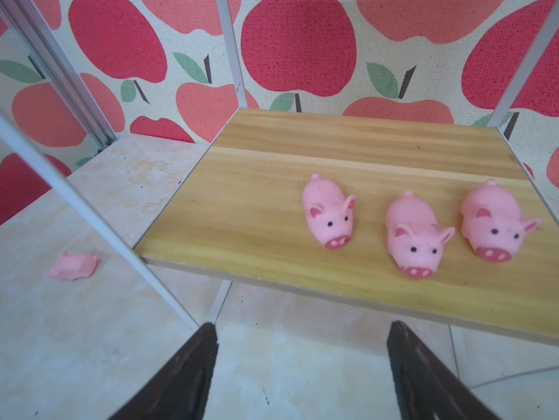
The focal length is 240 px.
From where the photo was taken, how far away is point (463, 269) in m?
0.137

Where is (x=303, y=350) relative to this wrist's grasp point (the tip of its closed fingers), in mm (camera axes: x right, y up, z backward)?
(20, -100, -171)

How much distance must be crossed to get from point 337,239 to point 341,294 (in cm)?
3.0

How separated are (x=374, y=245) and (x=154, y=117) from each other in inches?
22.22

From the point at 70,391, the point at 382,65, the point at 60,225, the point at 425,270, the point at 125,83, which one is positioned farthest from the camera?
the point at 125,83

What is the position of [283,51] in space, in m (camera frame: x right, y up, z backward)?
(0.007, 0.237, -0.366)

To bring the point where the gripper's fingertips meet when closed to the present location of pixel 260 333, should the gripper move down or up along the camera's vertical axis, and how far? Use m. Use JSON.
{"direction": "down", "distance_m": 0.088}

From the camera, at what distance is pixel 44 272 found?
374mm

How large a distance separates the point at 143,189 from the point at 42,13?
34.4cm

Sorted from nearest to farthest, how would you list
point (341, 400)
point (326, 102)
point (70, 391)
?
point (341, 400), point (70, 391), point (326, 102)

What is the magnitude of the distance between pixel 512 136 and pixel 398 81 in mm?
200

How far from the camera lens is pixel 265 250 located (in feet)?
0.531

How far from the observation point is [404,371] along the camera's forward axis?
0.262ft

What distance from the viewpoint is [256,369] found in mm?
262

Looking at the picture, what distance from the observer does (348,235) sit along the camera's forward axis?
0.147m

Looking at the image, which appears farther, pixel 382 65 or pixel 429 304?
pixel 382 65

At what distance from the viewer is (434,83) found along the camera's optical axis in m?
0.325

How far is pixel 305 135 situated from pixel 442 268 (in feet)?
0.550

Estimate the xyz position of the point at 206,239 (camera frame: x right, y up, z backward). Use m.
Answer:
(-0.051, -0.019, -0.173)

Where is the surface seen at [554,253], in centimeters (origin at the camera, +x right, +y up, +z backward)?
(17.6, -2.6, -13.4)

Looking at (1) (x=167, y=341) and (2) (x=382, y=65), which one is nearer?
(1) (x=167, y=341)

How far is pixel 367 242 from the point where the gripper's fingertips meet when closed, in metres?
0.085

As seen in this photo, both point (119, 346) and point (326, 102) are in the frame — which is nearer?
point (119, 346)

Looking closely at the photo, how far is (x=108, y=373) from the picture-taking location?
28.0cm

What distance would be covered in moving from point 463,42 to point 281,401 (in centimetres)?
45.9

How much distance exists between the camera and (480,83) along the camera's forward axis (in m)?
0.304

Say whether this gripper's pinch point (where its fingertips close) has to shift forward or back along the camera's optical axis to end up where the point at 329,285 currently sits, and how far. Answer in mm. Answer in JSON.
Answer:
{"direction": "forward", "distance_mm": 46}
